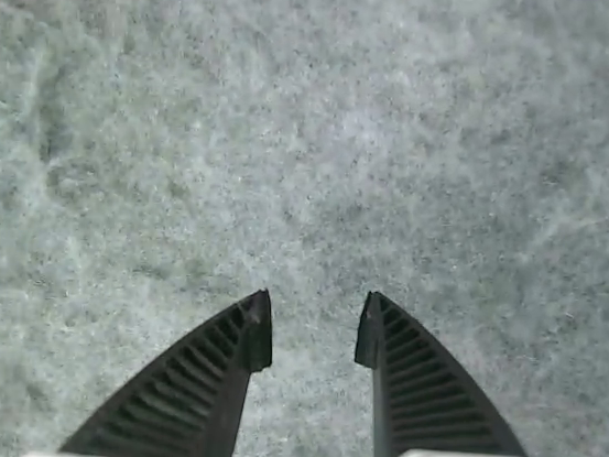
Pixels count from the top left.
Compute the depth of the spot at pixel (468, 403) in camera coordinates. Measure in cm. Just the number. 9.3
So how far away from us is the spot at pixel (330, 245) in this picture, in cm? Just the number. 16.1
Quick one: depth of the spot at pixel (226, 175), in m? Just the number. 0.164
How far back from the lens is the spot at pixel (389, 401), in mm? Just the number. 94
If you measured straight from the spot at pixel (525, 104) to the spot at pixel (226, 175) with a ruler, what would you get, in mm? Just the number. 96
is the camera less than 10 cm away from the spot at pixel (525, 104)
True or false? False
